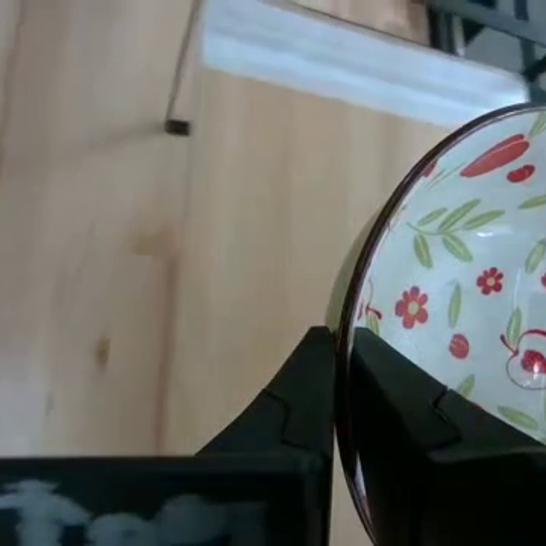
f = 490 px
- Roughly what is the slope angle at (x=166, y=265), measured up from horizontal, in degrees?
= 0
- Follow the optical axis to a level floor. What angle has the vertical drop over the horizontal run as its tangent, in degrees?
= 67
